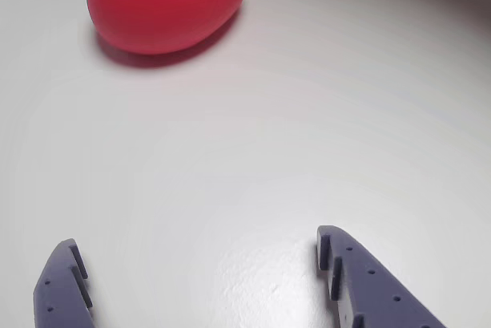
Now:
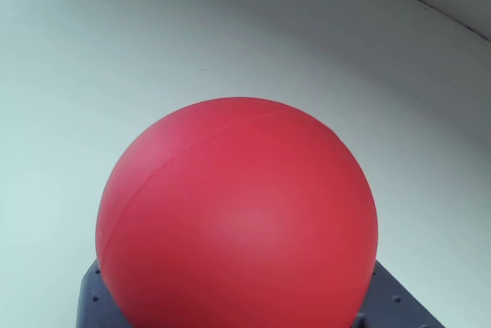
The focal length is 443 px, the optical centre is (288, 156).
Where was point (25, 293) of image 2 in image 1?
[34, 103]
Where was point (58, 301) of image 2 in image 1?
[57, 101]
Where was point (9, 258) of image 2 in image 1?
[24, 88]
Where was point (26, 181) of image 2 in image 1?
[42, 45]
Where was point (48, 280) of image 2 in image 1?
[52, 91]
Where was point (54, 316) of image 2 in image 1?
[53, 110]
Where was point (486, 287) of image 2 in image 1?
[353, 67]
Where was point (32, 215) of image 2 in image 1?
[45, 61]
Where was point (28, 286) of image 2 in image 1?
[37, 99]
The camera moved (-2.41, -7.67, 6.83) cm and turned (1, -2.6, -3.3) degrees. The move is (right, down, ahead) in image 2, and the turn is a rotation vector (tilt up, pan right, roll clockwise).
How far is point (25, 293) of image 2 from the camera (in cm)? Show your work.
Match in image 1: (34, 103)
Lens distortion: too large to triangulate
Depth: about 11.8 cm
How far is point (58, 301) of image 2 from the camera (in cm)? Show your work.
Match in image 1: (57, 101)
Lens distortion: too large to triangulate
Depth: about 11.8 cm
